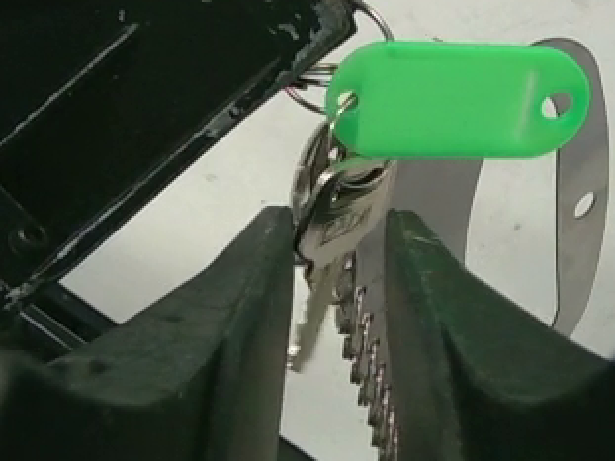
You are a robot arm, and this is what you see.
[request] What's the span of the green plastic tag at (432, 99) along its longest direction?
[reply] around 4.8 centimeters
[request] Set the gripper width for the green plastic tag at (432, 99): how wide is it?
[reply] around 2.0 centimeters
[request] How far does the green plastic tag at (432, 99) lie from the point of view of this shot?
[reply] around 13.4 centimeters
